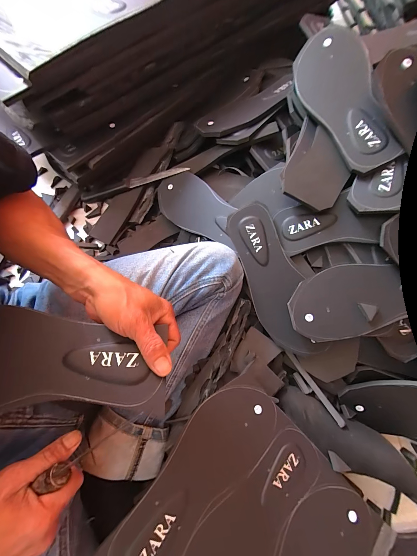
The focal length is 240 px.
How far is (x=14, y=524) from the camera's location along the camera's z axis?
195 millimetres

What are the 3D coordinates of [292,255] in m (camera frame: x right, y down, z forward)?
(0.135, -0.037, 0.382)

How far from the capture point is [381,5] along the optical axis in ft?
1.97

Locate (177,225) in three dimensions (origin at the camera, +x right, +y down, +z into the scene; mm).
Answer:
(-62, -107, 480)

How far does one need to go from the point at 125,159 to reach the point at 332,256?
488mm

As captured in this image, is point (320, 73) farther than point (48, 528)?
Yes

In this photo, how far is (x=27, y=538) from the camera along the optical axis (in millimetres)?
197

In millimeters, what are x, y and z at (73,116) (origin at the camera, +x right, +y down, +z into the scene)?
(-247, -295, 435)

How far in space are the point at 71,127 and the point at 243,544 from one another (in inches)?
27.68

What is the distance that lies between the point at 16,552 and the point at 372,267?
482 millimetres

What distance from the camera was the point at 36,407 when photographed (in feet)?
0.96

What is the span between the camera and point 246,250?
38.9cm

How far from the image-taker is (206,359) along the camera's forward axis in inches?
15.94

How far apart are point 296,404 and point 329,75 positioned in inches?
20.40

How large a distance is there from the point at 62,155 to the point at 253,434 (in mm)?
588

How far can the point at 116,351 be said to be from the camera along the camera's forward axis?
0.762 ft

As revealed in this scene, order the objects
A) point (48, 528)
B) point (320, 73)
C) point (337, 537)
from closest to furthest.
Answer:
1. point (48, 528)
2. point (337, 537)
3. point (320, 73)

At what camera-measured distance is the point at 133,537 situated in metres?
0.25

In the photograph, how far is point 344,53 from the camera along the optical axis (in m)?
0.36

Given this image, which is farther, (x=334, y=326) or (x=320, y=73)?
(x=320, y=73)

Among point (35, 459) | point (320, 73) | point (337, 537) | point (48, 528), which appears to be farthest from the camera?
point (320, 73)

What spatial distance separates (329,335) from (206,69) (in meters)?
0.60

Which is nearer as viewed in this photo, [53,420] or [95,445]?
[53,420]
